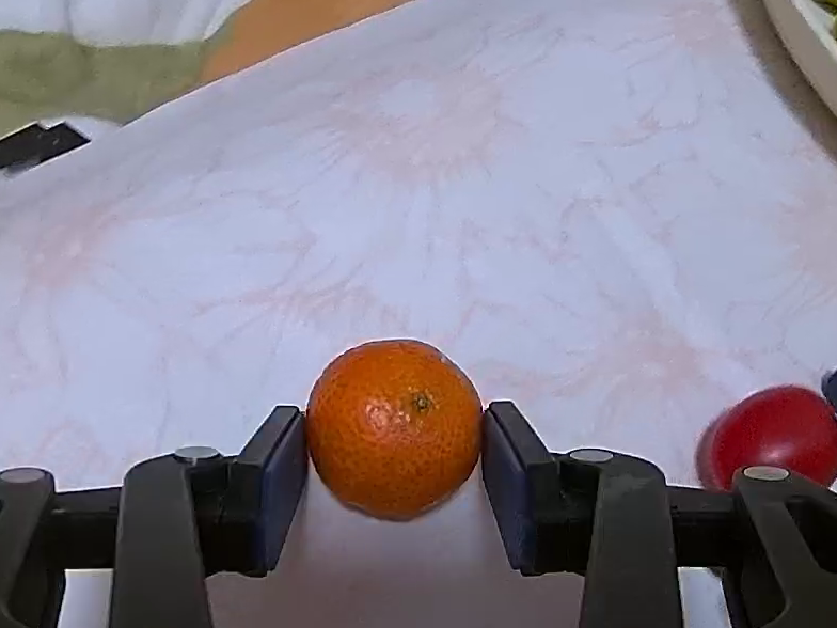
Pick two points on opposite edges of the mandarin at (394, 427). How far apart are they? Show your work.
Actual size ≈ 3.4 cm
Endpoints: (394, 340), (394, 520)
Size in the image = 520 - 340 = 180 px
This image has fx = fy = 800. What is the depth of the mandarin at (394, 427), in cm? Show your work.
Depth = focal length · actual size / size in the image = 800 · 3.4 / 180 = 15.1 cm
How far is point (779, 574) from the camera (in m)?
0.072
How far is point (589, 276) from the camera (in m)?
0.200
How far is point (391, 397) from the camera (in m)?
0.142
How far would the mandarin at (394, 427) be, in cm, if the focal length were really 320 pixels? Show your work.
Depth = focal length · actual size / size in the image = 320 · 3.4 / 180 = 6.0 cm
